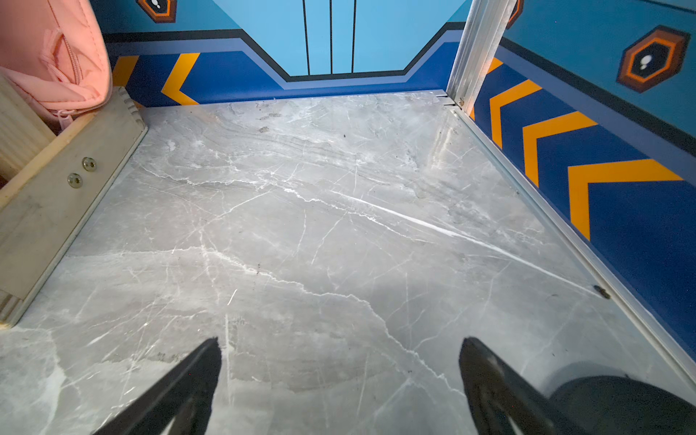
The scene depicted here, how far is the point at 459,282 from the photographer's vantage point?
192mm

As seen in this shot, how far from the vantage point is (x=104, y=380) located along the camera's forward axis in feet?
0.48

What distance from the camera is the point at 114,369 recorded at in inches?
5.97

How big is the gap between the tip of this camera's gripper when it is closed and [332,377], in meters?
0.07

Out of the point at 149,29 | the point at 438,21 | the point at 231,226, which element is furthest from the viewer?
the point at 438,21

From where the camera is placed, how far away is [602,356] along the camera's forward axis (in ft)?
0.53

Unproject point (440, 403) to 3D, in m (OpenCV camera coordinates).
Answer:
(0.059, 0.104, 0.143)

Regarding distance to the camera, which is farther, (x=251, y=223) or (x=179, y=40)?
(x=179, y=40)

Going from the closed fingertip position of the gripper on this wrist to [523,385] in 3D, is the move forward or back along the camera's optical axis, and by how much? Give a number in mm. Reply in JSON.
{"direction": "back", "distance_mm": 27}

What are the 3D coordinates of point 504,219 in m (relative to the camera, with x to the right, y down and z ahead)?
(0.156, 0.007, 0.233)

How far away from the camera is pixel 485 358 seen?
0.08 metres

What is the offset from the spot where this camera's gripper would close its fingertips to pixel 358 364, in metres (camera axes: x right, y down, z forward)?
(0.011, 0.040, 0.060)

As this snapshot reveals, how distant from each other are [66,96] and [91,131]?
0.103 ft

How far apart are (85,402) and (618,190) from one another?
1.491 feet

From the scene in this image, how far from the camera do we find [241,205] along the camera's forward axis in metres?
0.24

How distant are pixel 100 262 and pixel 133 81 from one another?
0.999 feet

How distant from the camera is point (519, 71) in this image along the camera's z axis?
0.34 metres

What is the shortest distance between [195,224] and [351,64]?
0.33 metres

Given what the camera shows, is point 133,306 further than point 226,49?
No

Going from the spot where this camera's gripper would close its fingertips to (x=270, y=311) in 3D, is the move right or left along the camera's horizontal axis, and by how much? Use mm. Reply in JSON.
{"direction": "left", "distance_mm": 51}

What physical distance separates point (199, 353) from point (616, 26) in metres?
0.41

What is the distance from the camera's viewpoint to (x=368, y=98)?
0.39 m

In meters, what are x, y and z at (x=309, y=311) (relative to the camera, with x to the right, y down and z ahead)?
(-0.023, 0.066, 0.176)

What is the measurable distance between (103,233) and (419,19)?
47.0 cm

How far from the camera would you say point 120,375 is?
14.9cm

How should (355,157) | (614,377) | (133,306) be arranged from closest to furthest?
1. (614,377)
2. (133,306)
3. (355,157)

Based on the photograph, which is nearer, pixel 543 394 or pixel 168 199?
pixel 543 394
